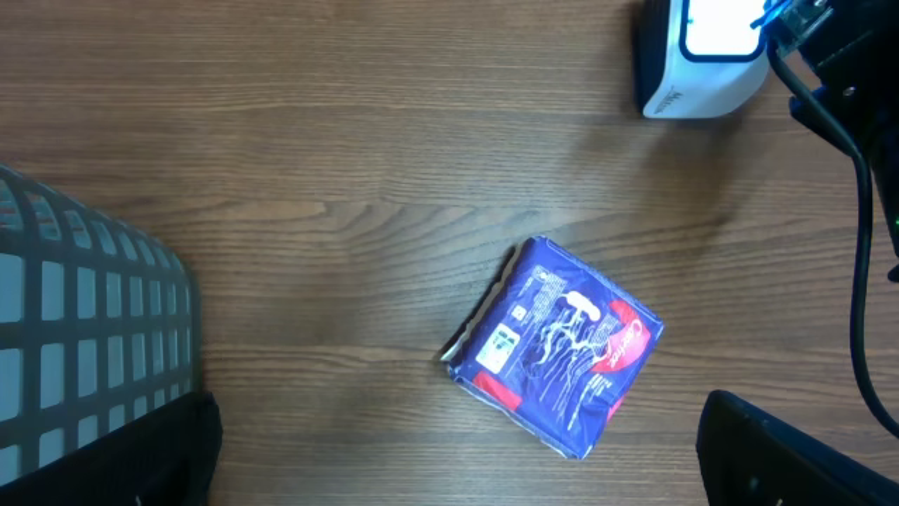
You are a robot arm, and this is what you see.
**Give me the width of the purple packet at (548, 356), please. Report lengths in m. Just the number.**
0.124

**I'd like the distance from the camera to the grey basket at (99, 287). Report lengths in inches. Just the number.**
9.1

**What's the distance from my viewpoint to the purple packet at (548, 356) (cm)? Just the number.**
33.6

